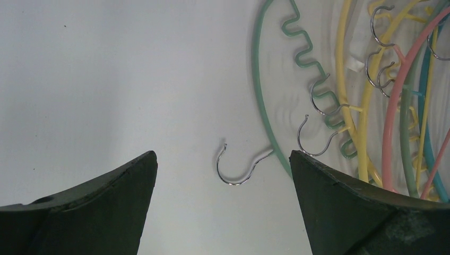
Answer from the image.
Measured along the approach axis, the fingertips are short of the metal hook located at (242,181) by 54 mm.
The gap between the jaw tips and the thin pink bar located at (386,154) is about 246 mm.
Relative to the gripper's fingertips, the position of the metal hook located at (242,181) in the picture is lower.
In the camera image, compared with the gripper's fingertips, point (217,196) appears lower.
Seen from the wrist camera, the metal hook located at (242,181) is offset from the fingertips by 23 mm to the right.
